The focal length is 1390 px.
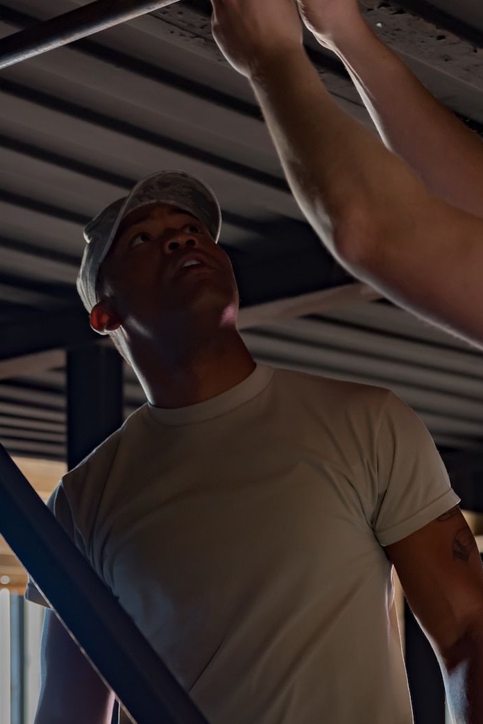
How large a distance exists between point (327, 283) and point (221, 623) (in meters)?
2.41

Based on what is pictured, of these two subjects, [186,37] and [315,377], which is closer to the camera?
[315,377]

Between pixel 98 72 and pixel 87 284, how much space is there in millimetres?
1011

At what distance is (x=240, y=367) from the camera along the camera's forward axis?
230cm

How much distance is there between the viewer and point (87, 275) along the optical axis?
2597 millimetres

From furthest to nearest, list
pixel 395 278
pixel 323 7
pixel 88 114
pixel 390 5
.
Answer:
pixel 88 114 → pixel 390 5 → pixel 323 7 → pixel 395 278

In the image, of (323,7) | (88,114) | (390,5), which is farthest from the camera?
(88,114)

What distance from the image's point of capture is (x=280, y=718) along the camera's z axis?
1934 mm

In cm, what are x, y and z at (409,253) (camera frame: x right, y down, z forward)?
(16, -10, 131)

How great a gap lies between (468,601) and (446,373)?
179 inches

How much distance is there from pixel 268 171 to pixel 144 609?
2.19 meters

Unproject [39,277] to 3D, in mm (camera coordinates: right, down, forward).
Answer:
(-698, -292, 4905)

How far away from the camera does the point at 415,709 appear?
9271 mm

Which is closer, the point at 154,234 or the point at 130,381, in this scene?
the point at 154,234

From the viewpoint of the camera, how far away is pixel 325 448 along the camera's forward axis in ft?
6.88

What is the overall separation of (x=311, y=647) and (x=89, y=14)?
92cm

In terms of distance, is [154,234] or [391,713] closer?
[391,713]

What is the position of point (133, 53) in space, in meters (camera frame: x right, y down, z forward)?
(-0.25, -0.73, 3.39)

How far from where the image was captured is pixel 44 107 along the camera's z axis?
3.61 meters

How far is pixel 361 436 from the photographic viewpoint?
2.10 meters

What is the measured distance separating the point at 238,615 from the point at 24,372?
11.0 feet

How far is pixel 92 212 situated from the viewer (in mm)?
4326

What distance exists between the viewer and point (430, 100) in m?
1.88
